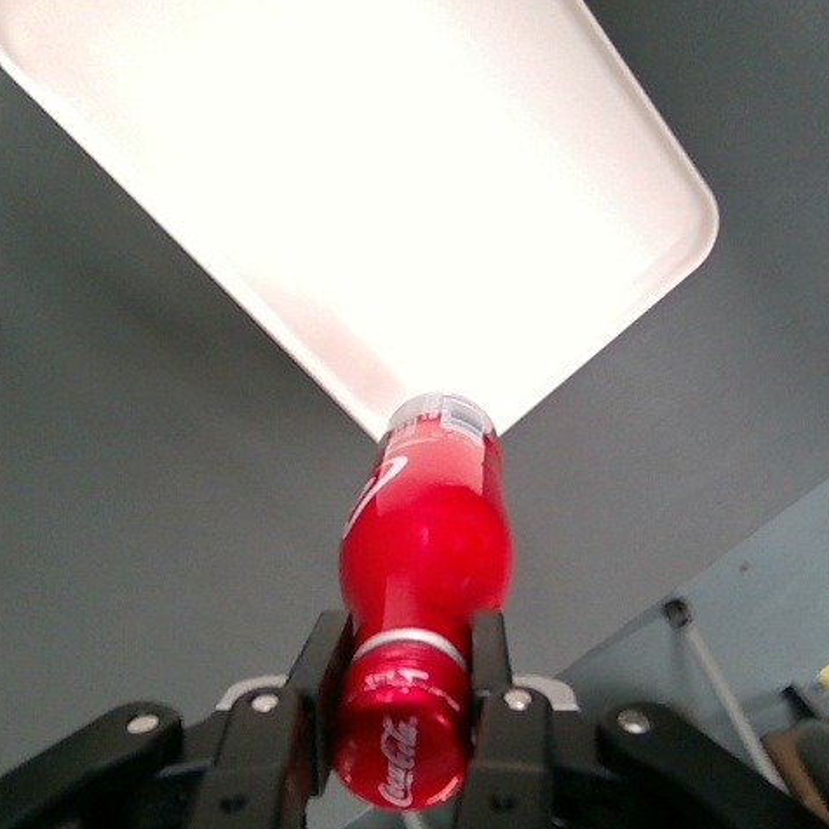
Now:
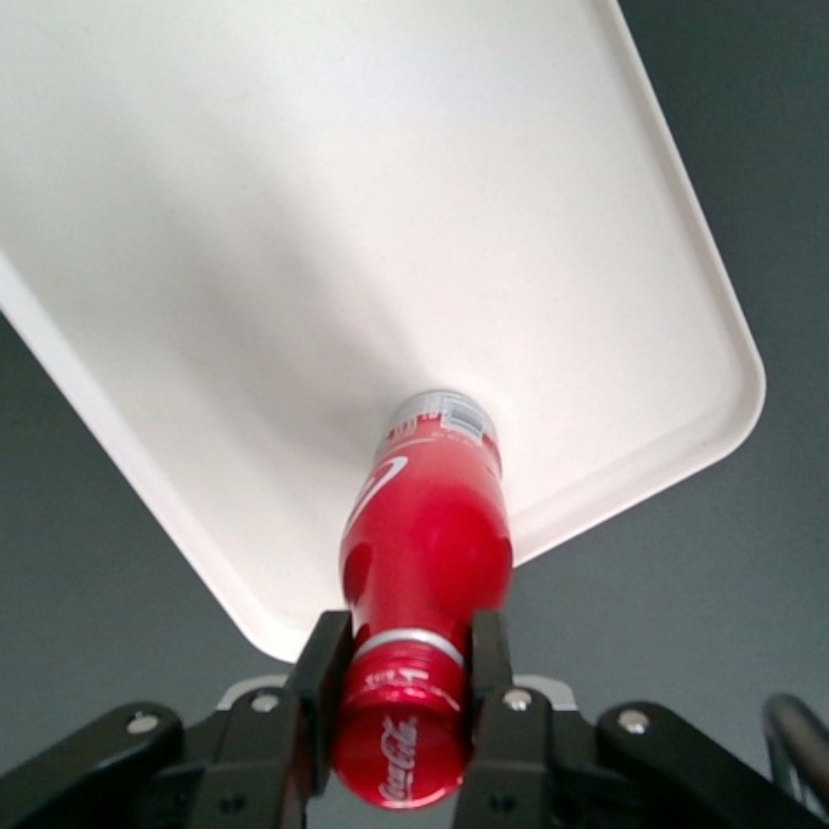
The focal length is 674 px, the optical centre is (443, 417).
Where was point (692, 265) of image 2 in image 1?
[646, 137]
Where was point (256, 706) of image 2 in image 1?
on the gripper
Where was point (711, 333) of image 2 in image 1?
[670, 181]
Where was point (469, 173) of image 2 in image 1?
[484, 111]
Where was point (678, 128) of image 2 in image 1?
[616, 45]
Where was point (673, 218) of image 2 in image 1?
[626, 108]
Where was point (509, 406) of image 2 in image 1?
[543, 265]
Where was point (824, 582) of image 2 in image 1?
[792, 344]
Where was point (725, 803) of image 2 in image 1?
on the gripper
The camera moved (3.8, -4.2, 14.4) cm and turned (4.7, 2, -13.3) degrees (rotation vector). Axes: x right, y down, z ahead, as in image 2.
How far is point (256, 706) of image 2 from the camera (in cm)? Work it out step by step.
Match in image 1: it moves with the camera, so can't triangulate
Estimated depth ≈ 10.9 cm
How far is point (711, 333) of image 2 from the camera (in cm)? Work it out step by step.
Match in image 1: (670, 181)
Lens distortion: small
With the camera's turn undone = (670, 181) rotated by (-4.7, -2, 13.3) degrees = (680, 297)
Disparity in y = 297 − 333 = -36 px
Pixels from centre = 297 − 417 = -120 px
Depth = (focal length × move down − pixels from centre × move ahead) ÷ disparity = (674 × (-4.2) − (-120) × 14.4) ÷ (-36) = (-2830.8 − (-1728)) ÷ (-36) = -1102.8 ÷ (-36) = 30.6 cm
